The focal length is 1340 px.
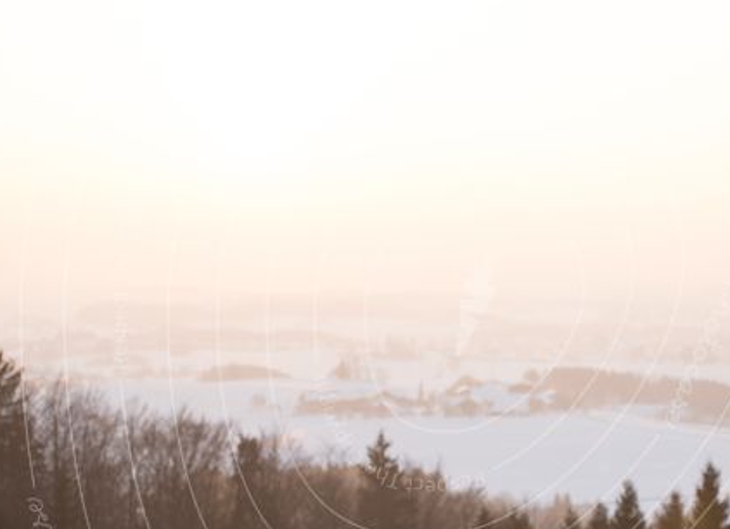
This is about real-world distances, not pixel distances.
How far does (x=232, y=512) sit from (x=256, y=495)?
171 cm

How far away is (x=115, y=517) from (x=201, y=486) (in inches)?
106

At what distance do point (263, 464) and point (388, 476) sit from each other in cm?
808

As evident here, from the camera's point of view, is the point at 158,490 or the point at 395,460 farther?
the point at 158,490

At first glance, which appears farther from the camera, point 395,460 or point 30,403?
point 30,403

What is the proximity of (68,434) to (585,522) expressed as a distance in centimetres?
1582

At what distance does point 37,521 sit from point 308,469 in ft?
24.7

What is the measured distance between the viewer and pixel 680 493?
33.5 m

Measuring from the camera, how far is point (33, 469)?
123 ft

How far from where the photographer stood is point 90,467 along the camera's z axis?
1535 inches

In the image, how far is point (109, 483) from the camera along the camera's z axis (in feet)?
127

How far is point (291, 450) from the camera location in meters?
36.8

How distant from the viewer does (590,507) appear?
27505 millimetres

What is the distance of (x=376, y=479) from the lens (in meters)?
30.5

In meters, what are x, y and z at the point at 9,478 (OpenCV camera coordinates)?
(-9.42, 5.69, 36.11)

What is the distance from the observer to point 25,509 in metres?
36.6

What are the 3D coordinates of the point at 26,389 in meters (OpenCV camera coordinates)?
(-9.54, 3.58, 38.62)

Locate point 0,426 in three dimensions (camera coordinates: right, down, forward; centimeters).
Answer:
(-990, 443, 3718)

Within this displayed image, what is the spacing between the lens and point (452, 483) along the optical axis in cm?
2233

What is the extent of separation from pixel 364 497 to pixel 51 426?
34.4 feet

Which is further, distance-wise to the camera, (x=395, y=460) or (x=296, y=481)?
(x=296, y=481)
